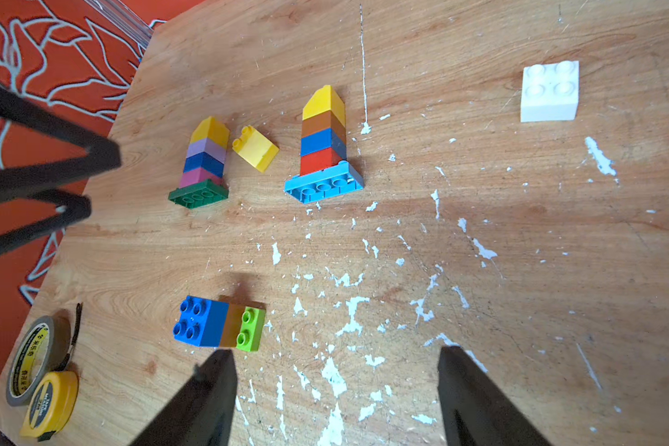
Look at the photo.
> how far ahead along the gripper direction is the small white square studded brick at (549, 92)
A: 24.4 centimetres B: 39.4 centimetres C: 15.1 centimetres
C: 15.1 centimetres
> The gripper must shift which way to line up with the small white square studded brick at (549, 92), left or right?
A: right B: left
A: right
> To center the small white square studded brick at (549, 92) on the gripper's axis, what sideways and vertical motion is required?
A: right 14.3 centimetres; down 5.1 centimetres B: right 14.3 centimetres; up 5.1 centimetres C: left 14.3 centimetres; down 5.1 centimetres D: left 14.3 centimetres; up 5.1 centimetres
B: right 14.3 centimetres; up 5.1 centimetres
